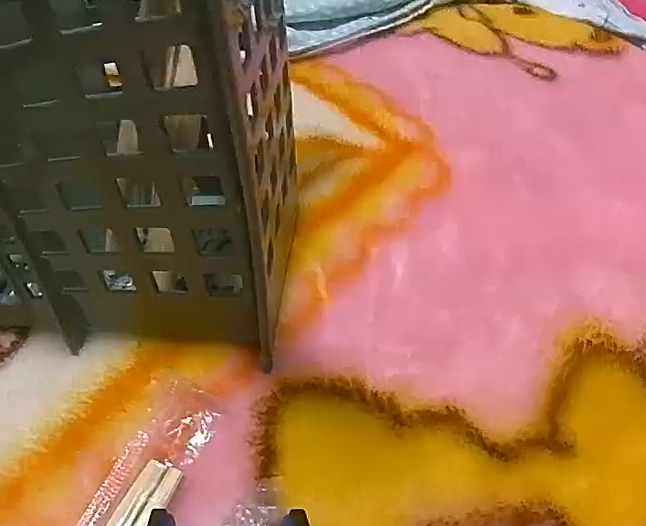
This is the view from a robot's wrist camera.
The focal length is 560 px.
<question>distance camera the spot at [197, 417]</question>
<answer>134 millimetres from the camera.</answer>
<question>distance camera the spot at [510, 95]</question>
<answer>245 millimetres from the camera.</answer>
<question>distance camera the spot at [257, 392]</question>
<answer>139 millimetres from the camera.</answer>
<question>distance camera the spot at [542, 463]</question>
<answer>124 millimetres from the camera.</answer>
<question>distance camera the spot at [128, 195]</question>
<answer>117 millimetres from the camera.</answer>
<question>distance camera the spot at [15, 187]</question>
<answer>112 millimetres from the camera.</answer>
